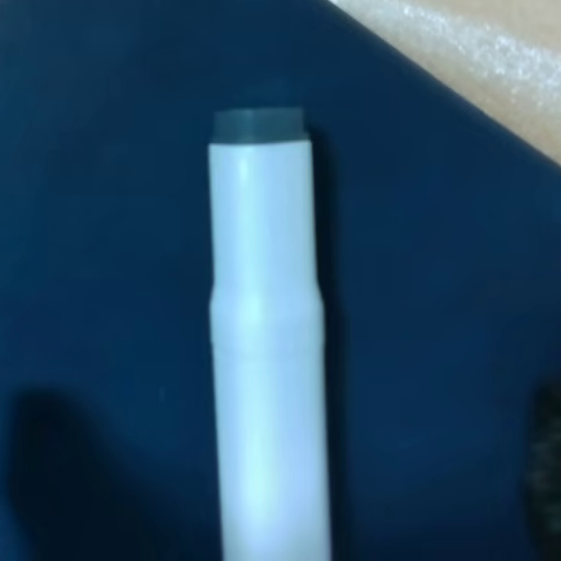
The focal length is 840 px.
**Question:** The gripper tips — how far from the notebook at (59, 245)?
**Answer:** 5.2 cm in a straight line.

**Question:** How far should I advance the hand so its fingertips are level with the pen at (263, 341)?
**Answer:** 1.9 cm along the approach axis.

